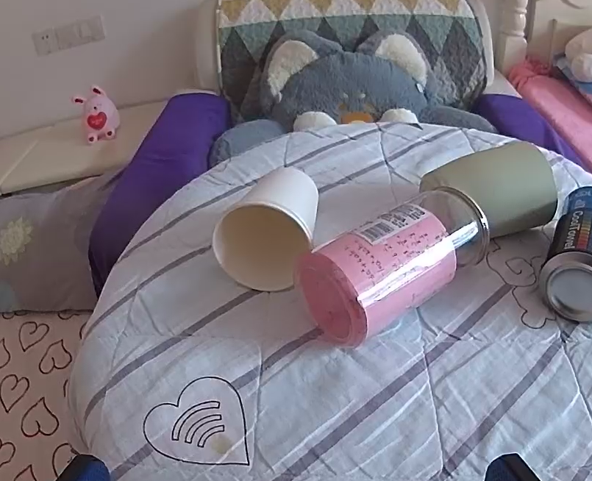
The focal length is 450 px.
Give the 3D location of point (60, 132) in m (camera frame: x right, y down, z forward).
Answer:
(-0.742, -0.376, 1.293)

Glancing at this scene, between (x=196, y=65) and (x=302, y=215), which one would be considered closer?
(x=302, y=215)

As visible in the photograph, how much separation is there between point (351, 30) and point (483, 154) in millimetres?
803

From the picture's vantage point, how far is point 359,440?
237mm

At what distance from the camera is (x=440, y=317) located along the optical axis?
0.306 m

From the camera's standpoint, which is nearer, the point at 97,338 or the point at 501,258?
the point at 97,338

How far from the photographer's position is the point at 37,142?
1.276 metres

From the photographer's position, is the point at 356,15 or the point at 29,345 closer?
the point at 29,345

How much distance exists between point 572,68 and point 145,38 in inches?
47.00

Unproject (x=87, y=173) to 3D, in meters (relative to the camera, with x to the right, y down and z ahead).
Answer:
(-0.529, -0.189, 1.073)

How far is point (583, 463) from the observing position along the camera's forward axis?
8.14 inches

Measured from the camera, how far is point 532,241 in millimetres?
365

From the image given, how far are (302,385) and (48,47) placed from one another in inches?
56.21

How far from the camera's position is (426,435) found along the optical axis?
23.6 cm

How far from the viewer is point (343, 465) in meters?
0.225

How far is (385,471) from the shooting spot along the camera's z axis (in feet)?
0.722

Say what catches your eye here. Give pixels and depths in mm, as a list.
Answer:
- striped quilt [378,446]: 233 mm
- blue-and-black can [587,249]: 268 mm
- pink label [382,275]: 264 mm
- grey plush cat [348,87]: 952 mm
- white nightstand [39,159]: 1176 mm
- white paper cup [264,231]: 318 mm

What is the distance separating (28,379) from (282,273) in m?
0.759
